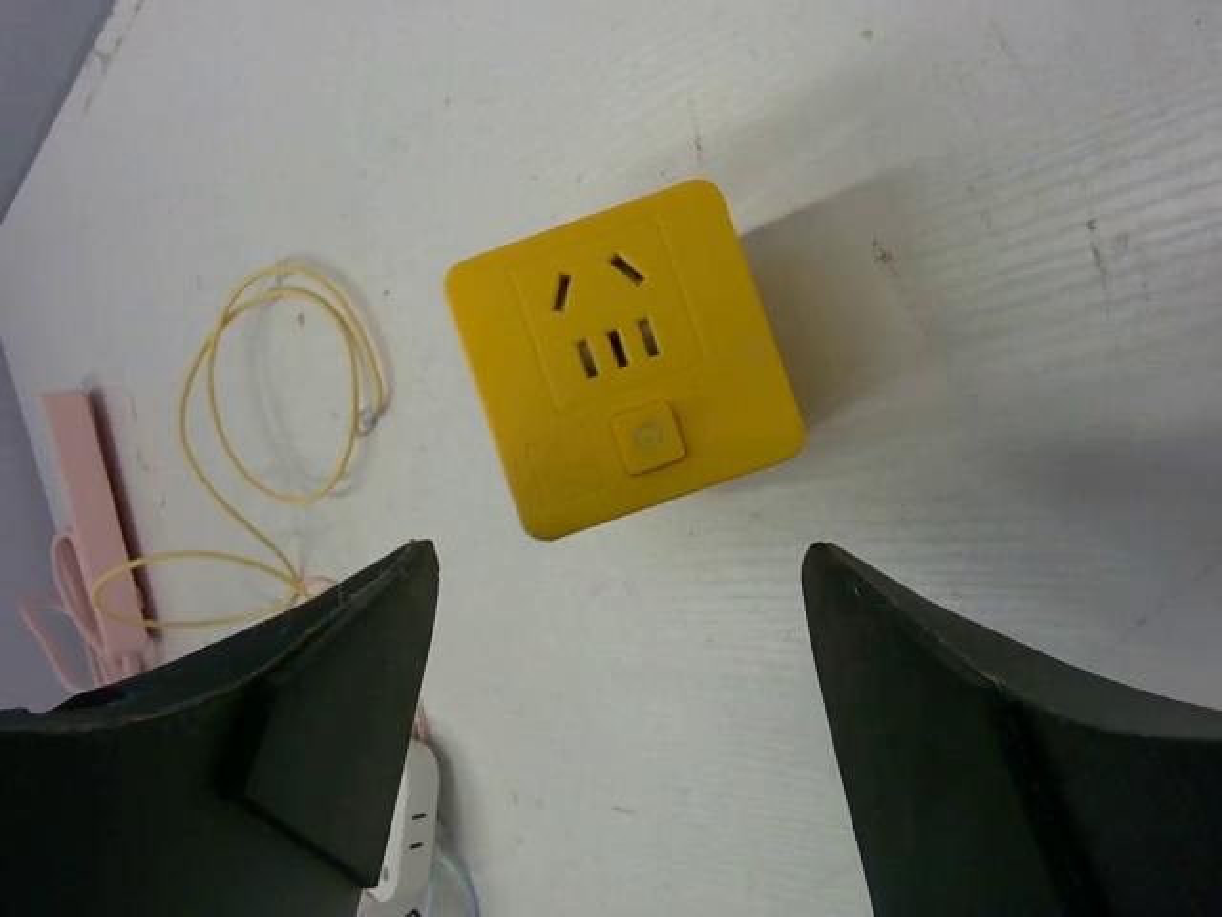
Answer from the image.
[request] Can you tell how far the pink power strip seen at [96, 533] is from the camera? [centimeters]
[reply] 54.3 cm from the camera.
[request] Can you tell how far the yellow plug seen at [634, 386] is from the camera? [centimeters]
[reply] 14.4 cm from the camera.
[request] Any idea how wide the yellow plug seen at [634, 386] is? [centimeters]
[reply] Looks like 5.6 cm.
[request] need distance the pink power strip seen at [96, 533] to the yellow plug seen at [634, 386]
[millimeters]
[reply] I'd say 561 mm.
